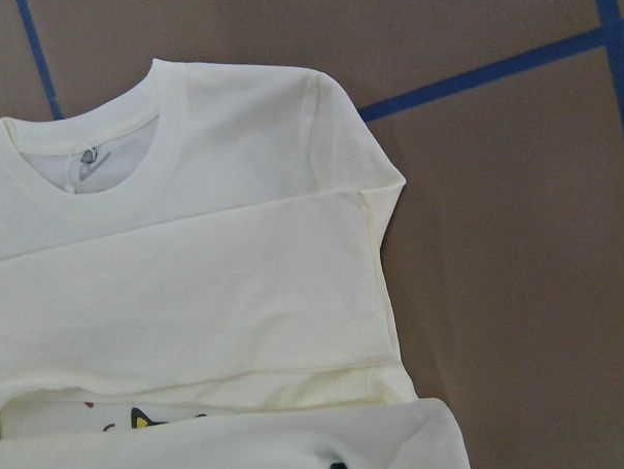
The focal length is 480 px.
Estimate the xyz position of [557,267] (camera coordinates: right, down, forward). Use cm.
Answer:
(15.0, 2.0, 29.0)

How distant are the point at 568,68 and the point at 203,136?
9.55 inches

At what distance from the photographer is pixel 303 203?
33.4 cm

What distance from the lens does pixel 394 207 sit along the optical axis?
0.319 meters

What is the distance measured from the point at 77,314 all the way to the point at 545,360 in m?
0.372

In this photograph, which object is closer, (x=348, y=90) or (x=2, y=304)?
(x=348, y=90)

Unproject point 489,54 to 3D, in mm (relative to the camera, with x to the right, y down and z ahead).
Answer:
(106, -108, 284)

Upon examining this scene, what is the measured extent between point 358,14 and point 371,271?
6.55 inches

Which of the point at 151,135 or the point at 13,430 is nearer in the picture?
the point at 151,135

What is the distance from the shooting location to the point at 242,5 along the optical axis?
33.1 centimetres

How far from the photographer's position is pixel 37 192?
1.358ft

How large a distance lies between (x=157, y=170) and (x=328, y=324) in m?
0.177

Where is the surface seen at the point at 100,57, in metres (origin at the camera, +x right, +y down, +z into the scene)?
(-0.167, -0.139, 0.375)

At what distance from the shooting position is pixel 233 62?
1.116 ft

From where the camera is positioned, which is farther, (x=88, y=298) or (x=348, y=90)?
(x=88, y=298)

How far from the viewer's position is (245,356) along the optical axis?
36.8 cm

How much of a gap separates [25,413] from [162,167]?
0.959ft

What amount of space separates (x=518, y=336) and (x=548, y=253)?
57 millimetres

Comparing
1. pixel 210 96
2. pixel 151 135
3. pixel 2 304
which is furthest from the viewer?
pixel 2 304

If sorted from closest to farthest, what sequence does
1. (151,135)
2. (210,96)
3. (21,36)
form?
(210,96) < (151,135) < (21,36)

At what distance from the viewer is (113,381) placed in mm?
414

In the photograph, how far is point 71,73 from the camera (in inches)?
15.23

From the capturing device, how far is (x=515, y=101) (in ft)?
0.931
